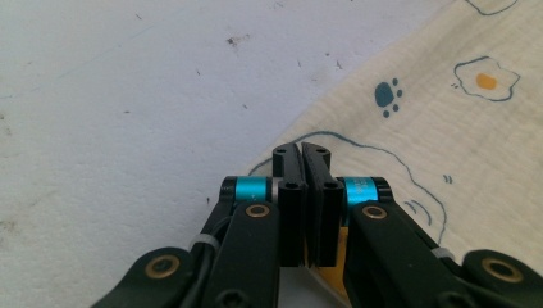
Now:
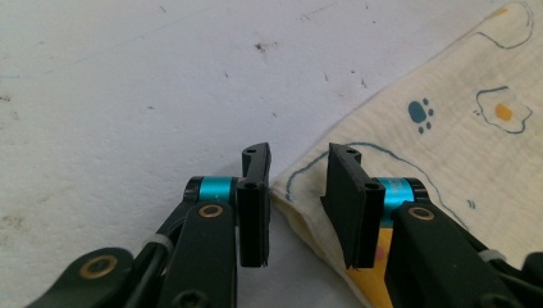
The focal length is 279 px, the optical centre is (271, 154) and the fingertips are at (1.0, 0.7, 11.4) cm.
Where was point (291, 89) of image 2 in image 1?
[262, 79]
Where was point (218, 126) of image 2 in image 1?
[190, 123]
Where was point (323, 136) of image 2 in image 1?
[292, 123]
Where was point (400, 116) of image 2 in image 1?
[365, 101]
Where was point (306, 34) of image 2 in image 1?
[279, 21]
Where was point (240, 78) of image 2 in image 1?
[211, 75]
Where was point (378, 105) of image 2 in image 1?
[345, 90]
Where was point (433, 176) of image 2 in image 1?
[403, 155]
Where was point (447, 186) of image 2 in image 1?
[420, 164]
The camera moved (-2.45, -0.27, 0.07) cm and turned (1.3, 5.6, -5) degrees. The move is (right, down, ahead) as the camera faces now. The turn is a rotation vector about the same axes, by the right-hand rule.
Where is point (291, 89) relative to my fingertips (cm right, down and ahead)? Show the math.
In image 1: (262, 79)
Lens distortion: small
Without the rotation = (262, 79) rotated by (-1.3, -5.6, 5) degrees = (241, 84)
Shift in x = 241 - 291 = -50 px
Pixels from centre = 241 - 271 = -30 px
Depth = (focal length × move right - pixels from centre × move ahead) / shift = (279 × (-2.45) - (-30) × 0.07) / (-50) = (-683.55 - (-2.1)) / (-50) = -681.45 / (-50) = 13.6 cm
Right of the camera = (x - centre x) × depth / focal length = (291 - 271) × 13.6 / 279 = 1.0 cm
Down from the camera = (y - centre y) × depth / focal length = (89 - 154) × 13.6 / 279 = -3.2 cm
Offset = (right, down, depth) - fingertips = (1.0, -3.2, 13.6) - (1.0, 0.7, 11.4) = (0.0, -3.9, 2.2) cm
Between the fingers? no
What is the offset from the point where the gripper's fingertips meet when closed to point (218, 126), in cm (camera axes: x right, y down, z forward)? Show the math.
In image 1: (190, 123)
Lens distortion: small
Without the rotation = (190, 123) rotated by (-1.3, -5.6, 5) degrees = (163, 120)
Shift in x = 163 - 218 = -55 px
Pixels from centre = 163 - 271 = -108 px
Depth = (focal length × move right - pixels from centre × move ahead) / shift = (279 × (-2.45) - (-108) × 0.07) / (-55) = (-683.55 - (-7.56)) / (-55) = -675.99 / (-55) = 12.3 cm
Right of the camera = (x - centre x) × depth / focal length = (218 - 271) × 12.3 / 279 = -2.3 cm
Down from the camera = (y - centre y) × depth / focal length = (126 - 154) × 12.3 / 279 = -1.2 cm
Offset = (right, down, depth) - fingertips = (-2.3, -1.2, 12.3) - (1.0, 0.7, 11.4) = (-3.3, -1.9, 0.9) cm
Between the fingers? maybe
